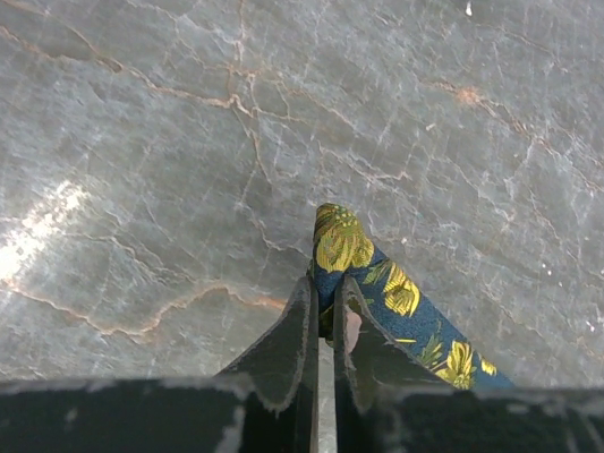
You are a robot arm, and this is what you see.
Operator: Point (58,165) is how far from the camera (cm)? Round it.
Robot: 22
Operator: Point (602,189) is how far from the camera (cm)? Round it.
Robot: 35
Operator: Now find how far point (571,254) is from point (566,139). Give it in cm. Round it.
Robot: 8
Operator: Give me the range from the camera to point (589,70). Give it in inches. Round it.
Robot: 14
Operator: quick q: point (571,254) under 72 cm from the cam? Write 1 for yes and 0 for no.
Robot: 1
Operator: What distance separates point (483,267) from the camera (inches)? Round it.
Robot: 12
